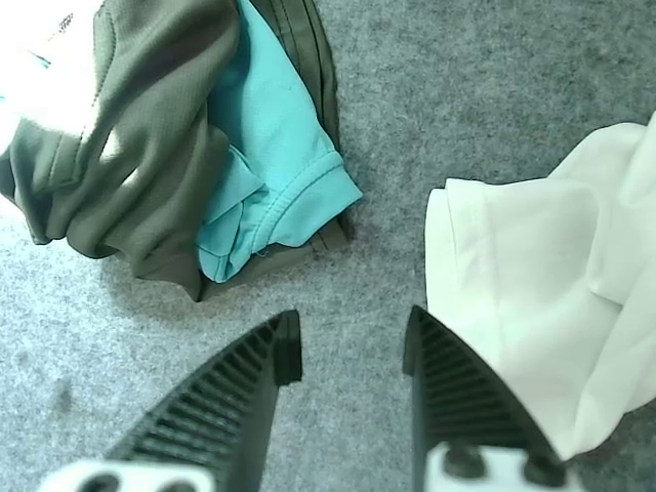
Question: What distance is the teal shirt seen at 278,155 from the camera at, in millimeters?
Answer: 235 mm.

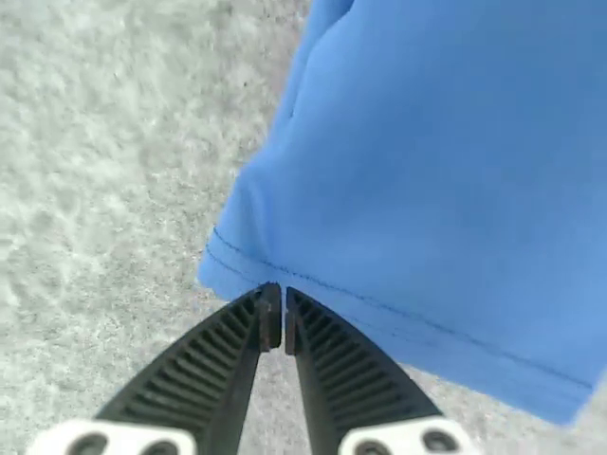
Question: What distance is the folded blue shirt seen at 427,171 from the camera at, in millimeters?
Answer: 140 mm.

